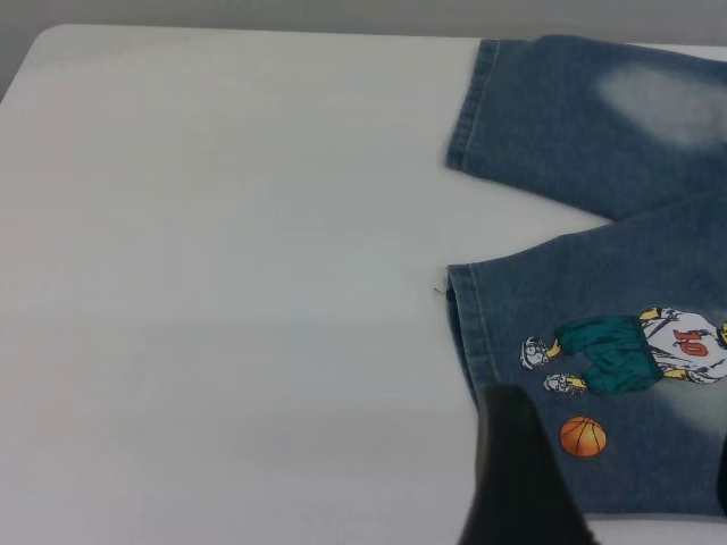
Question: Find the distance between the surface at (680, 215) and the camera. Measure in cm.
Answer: 54.6

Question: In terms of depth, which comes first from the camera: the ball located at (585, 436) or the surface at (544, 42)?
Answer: ball located at (585, 436)

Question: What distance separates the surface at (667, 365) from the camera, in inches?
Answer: 18.6

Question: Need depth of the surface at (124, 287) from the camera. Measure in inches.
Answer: 20.6

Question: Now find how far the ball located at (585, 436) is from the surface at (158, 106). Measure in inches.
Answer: 18.4

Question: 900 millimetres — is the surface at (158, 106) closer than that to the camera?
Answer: yes

